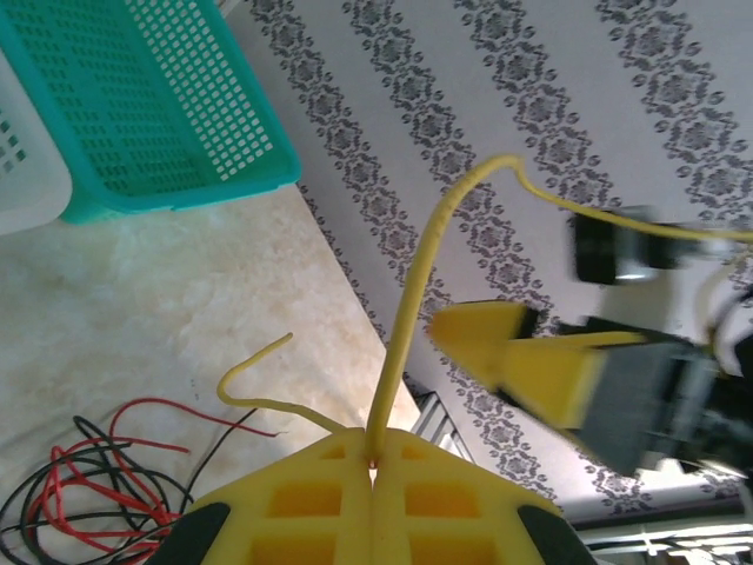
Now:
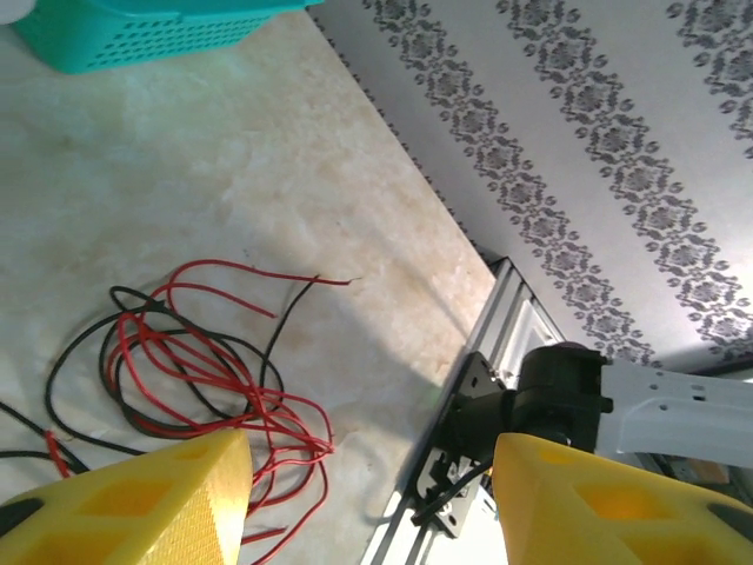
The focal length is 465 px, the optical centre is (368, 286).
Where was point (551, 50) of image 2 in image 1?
[480, 231]
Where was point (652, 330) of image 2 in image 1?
[555, 476]
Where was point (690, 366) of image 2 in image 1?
[585, 515]
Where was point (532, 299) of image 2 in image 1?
[453, 433]
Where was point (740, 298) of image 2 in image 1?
hidden
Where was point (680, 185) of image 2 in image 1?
hidden
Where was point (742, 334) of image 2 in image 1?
[628, 491]
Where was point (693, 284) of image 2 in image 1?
hidden
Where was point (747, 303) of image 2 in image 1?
hidden
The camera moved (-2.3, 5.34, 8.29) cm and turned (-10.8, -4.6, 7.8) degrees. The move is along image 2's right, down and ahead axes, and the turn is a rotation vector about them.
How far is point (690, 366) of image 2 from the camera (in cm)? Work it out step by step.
Match in image 1: (585, 515)
Lens distortion: small
Corrected for the turn = (585, 515) rotated by (10.8, 4.6, -7.8) degrees = (639, 389)
Disparity in x = 639 - 690 = -51 px
Pixels from centre = 639 - 368 = 271 px
Depth = (focal length * move right - pixels from centre * move ahead) / disparity = (465 * (-2.3) - 271 * 8.29) / (-51) = (-1069.5 - 2246.59) / (-51) = -3316.09 / (-51) = 65.0 cm
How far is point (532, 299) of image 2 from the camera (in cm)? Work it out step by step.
Match in image 1: (453, 433)
Lens distortion: small
Corrected for the turn = (453, 433) rotated by (10.8, 4.6, -7.8) degrees = (501, 328)
Disparity in x = 501 - 532 = -31 px
Pixels from centre = 501 - 368 = 133 px
Depth = (focal length * move right - pixels from centre * move ahead) / disparity = (465 * (-2.3) - 133 * 8.29) / (-31) = (-1069.5 - 1102.57) / (-31) = -2172.07 / (-31) = 70.1 cm
